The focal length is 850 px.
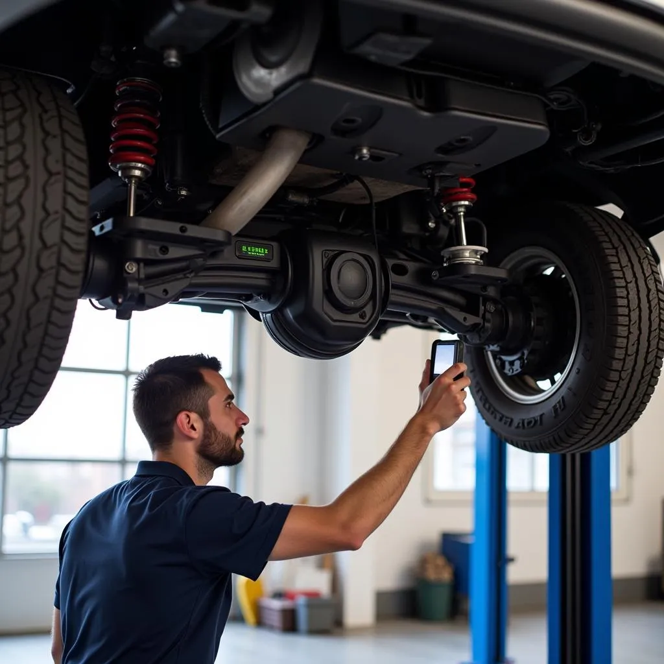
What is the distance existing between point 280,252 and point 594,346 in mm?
721

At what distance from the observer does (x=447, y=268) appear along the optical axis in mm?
1883

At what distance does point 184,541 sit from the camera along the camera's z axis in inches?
66.7

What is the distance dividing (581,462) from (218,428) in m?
2.27

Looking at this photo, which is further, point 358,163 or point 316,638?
point 316,638

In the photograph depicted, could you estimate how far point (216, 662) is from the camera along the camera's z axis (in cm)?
530

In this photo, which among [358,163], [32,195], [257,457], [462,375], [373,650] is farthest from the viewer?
[257,457]

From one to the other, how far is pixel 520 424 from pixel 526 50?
3.46ft

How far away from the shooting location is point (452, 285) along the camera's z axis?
1963mm

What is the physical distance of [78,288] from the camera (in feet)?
4.20

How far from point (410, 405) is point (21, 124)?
6658mm

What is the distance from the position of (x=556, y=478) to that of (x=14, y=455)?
4.30m

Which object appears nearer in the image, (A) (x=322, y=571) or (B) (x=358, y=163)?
(B) (x=358, y=163)

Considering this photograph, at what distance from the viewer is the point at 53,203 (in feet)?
4.08

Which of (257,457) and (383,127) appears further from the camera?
(257,457)

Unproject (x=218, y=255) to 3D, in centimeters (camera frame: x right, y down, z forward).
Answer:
(-22, -15, 166)

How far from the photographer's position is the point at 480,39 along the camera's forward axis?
1233 millimetres

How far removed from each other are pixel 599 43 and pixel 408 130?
0.32 m

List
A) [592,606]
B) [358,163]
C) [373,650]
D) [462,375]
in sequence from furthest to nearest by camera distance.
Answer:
[373,650] → [592,606] → [462,375] → [358,163]

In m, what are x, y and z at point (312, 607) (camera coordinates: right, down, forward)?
(-0.15, 2.16, 6.65)

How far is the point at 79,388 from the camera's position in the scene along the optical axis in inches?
264

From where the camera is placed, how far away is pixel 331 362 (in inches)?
300

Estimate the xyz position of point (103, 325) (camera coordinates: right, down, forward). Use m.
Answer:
(-1.83, -0.05, 6.83)
